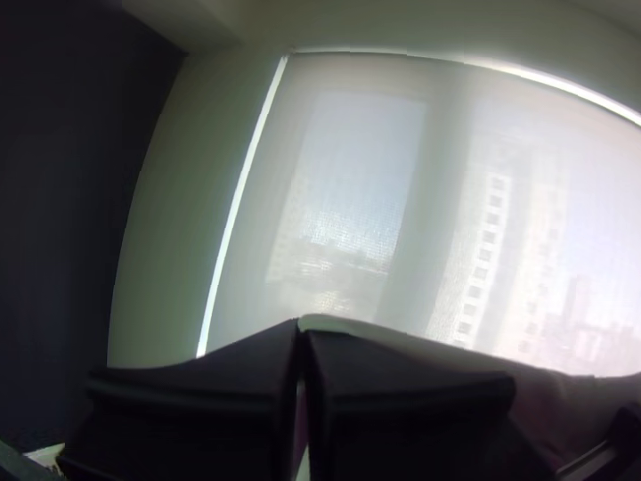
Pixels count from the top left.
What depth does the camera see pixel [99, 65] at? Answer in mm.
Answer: The depth is 754 millimetres.
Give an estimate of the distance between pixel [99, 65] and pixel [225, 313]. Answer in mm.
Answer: 1002 millimetres or so.
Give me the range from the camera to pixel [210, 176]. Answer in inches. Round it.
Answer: That's 38 inches.
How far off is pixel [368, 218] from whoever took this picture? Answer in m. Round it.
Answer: I'd say 0.76 metres.
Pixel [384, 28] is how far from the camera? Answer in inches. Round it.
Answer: Depth: 31 inches.
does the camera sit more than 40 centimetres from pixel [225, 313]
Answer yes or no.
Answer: Yes
